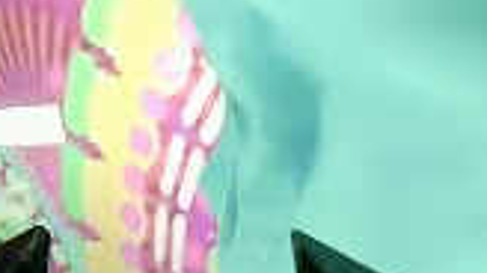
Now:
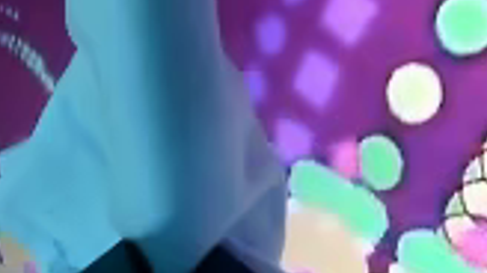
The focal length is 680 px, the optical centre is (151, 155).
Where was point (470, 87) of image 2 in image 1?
out of view
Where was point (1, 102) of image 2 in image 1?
out of view
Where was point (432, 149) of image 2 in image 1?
out of view
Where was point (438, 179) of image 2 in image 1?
out of view
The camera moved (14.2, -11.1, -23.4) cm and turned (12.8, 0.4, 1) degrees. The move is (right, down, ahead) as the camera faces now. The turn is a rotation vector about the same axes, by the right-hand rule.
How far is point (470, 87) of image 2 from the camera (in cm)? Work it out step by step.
Same point in image 1: out of view, so can't triangulate
Depth by eye ≈ 26.8 cm
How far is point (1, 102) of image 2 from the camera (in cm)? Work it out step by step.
Same point in image 1: out of view, so can't triangulate
Depth by eye ≈ 49.2 cm
